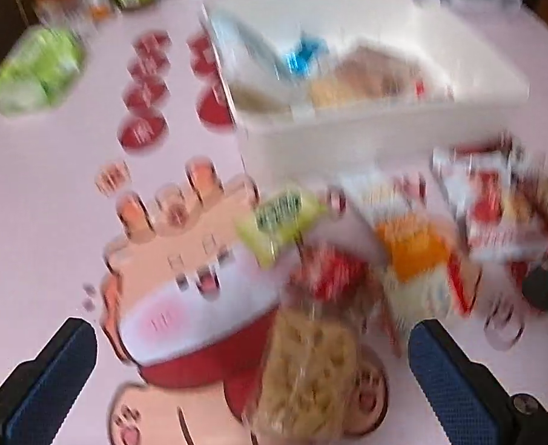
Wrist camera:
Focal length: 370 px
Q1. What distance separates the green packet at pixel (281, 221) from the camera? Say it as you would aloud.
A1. thirty centimetres

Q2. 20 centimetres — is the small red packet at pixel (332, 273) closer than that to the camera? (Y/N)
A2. N

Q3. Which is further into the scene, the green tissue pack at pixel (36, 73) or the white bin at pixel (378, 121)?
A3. the green tissue pack

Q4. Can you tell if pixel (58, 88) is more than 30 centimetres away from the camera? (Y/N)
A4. Y

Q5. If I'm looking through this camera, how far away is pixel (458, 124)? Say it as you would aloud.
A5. thirty-two centimetres

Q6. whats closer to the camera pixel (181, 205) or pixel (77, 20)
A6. pixel (181, 205)

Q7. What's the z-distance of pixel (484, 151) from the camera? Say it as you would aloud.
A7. thirty-six centimetres

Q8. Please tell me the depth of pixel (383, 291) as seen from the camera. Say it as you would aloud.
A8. twenty-five centimetres

